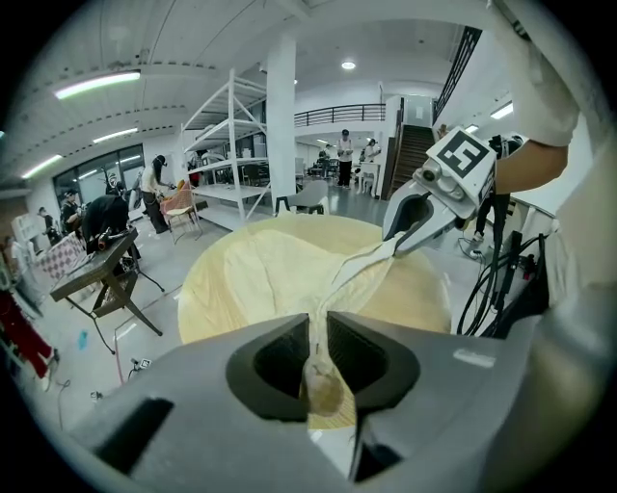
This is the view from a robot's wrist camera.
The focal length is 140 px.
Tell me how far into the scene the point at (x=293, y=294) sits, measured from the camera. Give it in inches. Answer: 8.4 inches
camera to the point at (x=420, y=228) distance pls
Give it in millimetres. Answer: 169 millimetres
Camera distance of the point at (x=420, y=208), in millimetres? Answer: 198 millimetres
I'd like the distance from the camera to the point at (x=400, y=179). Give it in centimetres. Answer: 327.1 centimetres
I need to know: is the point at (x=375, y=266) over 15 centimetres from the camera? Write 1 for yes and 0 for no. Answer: 1
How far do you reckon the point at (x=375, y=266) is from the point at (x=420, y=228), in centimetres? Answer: 8.2 centimetres
